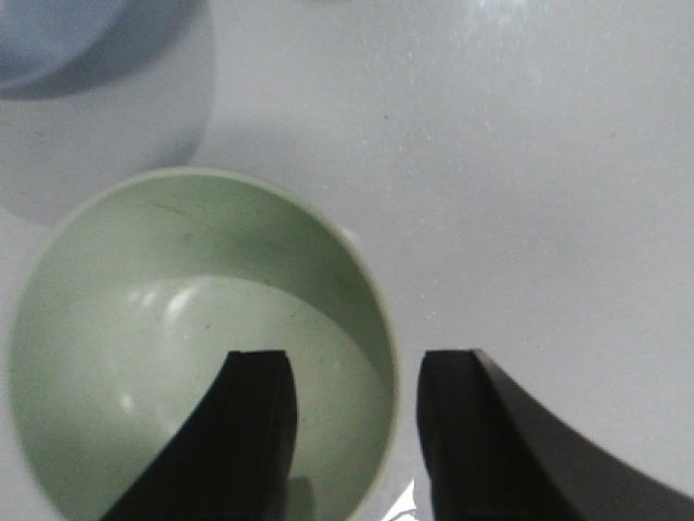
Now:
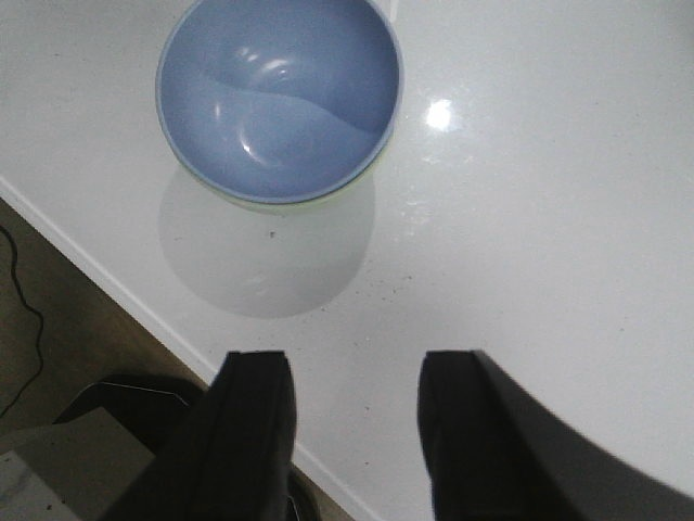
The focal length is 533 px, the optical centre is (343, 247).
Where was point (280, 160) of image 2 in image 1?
hidden
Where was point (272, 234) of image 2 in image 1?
hidden
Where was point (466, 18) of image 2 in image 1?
[526, 75]
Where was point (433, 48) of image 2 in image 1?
[467, 143]
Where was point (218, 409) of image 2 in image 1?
on the gripper
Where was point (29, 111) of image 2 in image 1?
out of view
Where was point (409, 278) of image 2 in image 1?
out of view
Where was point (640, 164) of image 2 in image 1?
out of view
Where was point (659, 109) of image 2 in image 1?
out of view
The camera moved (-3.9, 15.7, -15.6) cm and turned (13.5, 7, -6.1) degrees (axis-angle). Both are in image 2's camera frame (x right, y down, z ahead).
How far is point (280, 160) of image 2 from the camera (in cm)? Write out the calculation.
In image 1: hidden, so can't triangulate
Depth by eye ≈ 34.1 cm
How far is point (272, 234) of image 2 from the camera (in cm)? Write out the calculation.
In image 1: hidden, so can't triangulate
Depth by eye ≈ 34.2 cm
